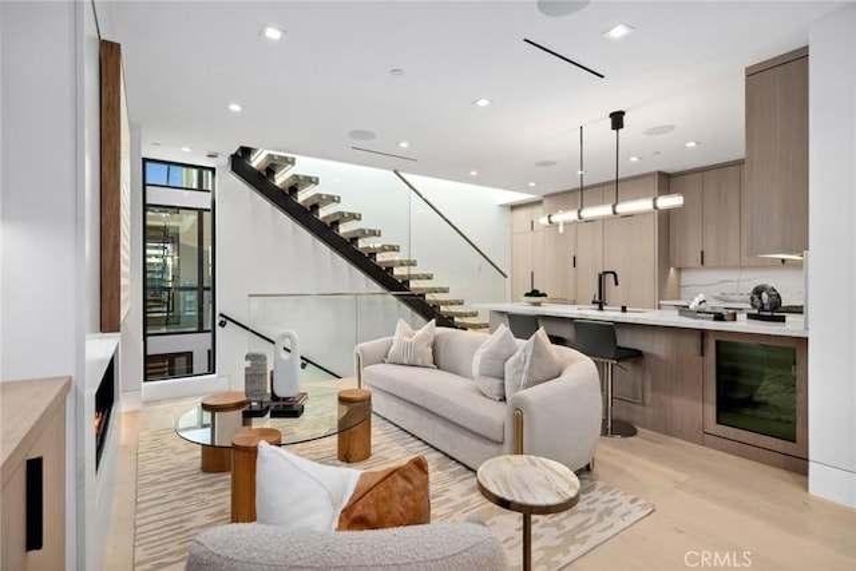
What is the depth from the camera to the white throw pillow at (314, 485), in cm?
89.6
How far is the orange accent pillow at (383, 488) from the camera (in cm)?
89.2
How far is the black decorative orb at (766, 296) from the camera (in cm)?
315.0
